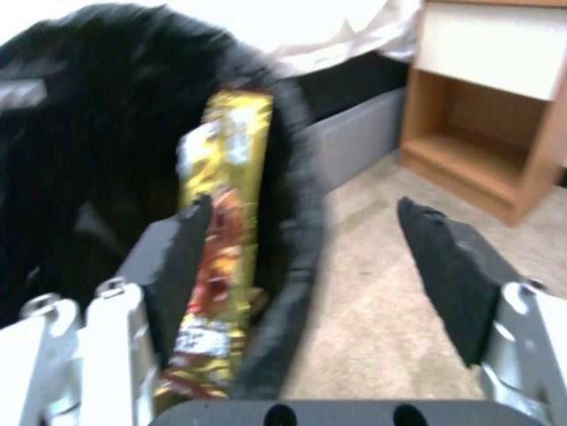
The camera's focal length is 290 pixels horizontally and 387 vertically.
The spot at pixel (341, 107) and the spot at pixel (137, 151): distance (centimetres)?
~76.9cm
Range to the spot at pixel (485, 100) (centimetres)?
~102.2cm
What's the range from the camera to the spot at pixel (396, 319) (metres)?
~0.632m
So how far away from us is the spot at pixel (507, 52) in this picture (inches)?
~28.3in
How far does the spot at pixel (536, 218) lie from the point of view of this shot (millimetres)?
~853mm
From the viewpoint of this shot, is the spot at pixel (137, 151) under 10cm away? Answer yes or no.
No
